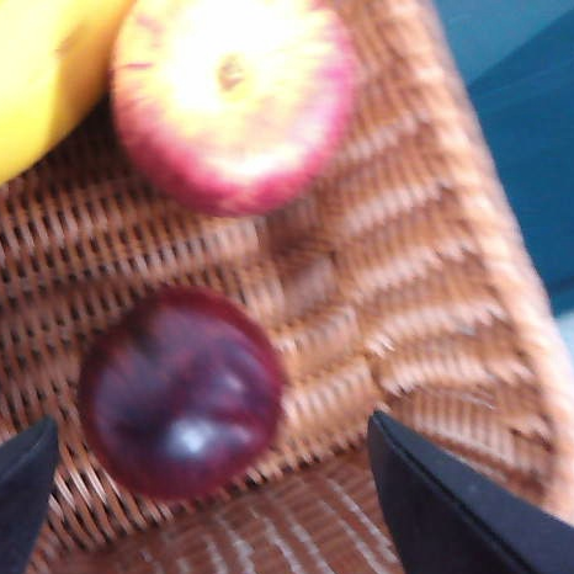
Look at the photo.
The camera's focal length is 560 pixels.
Tell me how wide the plum is. [millimeters] Return JSON.
Answer:
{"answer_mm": 55}
distance the apple at [233, 100] and the plum at [182, 392]
[millimeters] Return JSON.
Answer:
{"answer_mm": 75}
